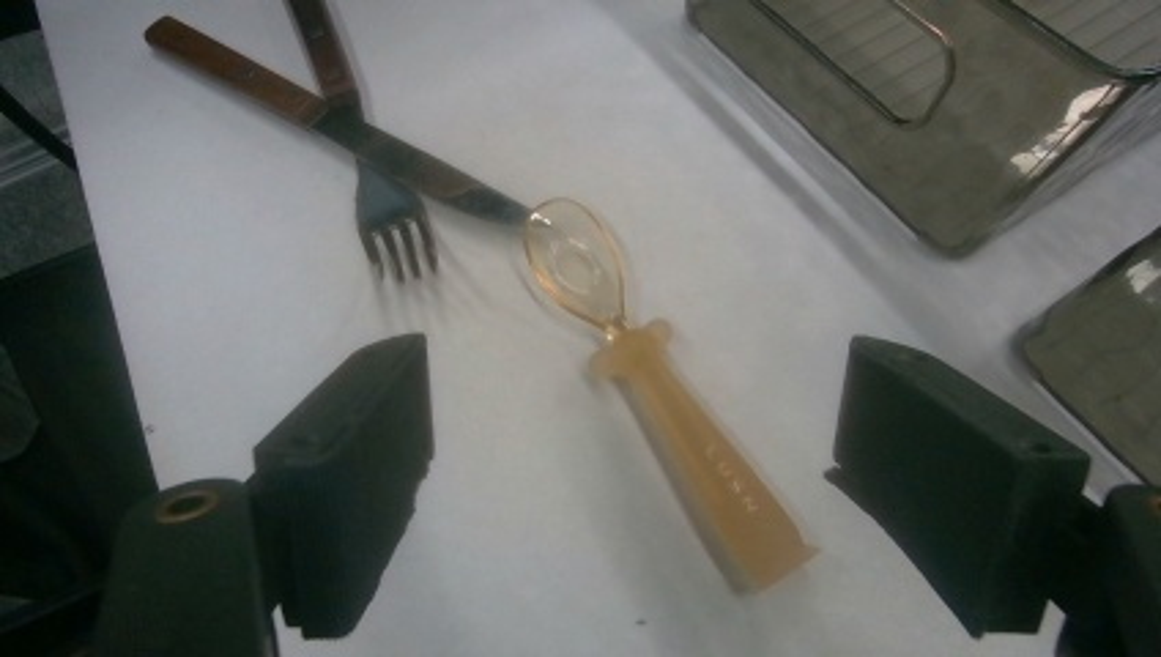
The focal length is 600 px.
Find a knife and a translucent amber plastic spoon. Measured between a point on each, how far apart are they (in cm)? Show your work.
Knife: pixel (376, 146), depth ≈ 22.1 cm
Translucent amber plastic spoon: pixel (748, 529), depth ≈ 15.8 cm
Offset in the image plane ≈ 17.1 cm
Depth offset = 22.1 − 15.8 = 6.3 cm
Total distance = √(offset in the image plane² + depth offset²) = √(17.1² + 6.3²) = 18.2 cm
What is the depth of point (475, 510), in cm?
17.0
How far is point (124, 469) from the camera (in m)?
0.244
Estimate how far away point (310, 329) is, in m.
0.197
